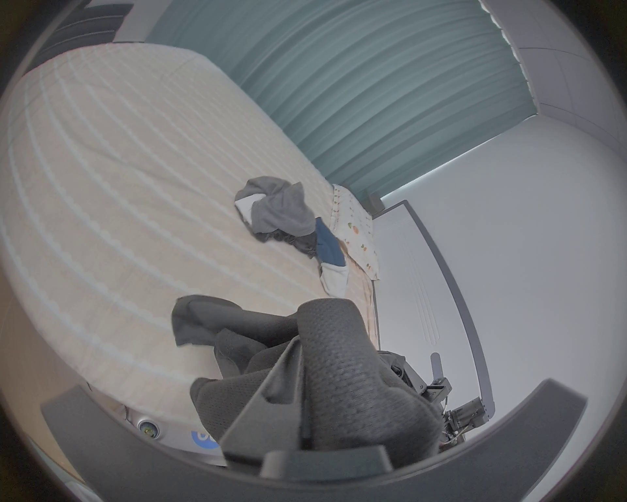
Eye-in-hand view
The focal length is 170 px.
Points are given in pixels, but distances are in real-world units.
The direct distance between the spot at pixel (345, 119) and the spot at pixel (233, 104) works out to 0.931m.
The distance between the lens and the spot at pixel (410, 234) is 1.028m.
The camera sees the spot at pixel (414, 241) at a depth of 0.968m.
